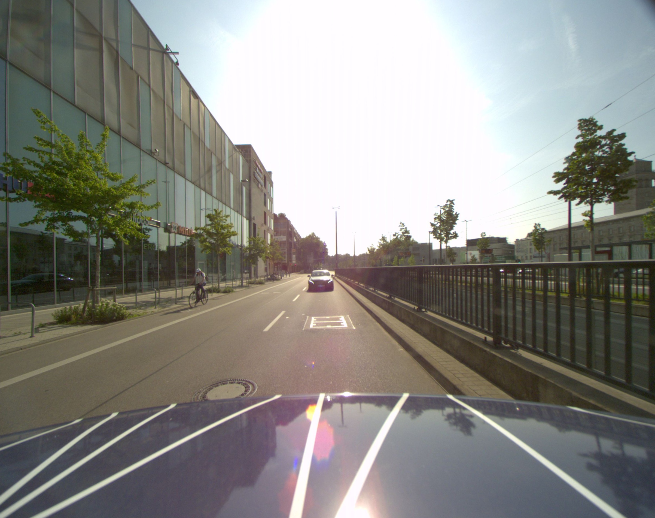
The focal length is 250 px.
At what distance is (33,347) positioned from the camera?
565 centimetres

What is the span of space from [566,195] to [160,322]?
14742mm

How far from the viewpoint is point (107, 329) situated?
7.40 meters

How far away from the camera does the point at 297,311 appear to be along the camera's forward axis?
972 cm

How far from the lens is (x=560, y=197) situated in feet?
30.0

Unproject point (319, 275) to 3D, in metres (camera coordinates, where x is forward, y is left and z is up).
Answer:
(20.86, 0.74, -1.41)

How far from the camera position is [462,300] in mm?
3817

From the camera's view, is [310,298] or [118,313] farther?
[310,298]

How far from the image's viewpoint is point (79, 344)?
6.04 meters

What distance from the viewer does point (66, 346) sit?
19.4 feet

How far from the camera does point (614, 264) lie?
2058 centimetres

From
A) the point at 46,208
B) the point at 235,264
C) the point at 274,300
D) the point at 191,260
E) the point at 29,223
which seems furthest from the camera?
the point at 235,264

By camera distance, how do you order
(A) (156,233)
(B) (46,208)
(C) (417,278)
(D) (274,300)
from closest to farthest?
(C) (417,278) → (B) (46,208) → (D) (274,300) → (A) (156,233)

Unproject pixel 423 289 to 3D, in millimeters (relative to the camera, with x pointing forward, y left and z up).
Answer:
(5142, -1973, -633)

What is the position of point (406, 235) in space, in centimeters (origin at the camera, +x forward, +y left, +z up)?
(2908, -911, 269)

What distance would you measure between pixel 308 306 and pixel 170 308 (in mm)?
6482

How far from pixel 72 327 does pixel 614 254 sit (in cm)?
3396

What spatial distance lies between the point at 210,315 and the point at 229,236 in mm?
9629

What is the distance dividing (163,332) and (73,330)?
2.93m

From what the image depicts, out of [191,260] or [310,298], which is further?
[191,260]

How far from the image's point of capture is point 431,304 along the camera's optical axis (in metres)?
4.76

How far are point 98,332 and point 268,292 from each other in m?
11.4

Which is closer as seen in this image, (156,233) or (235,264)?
(156,233)
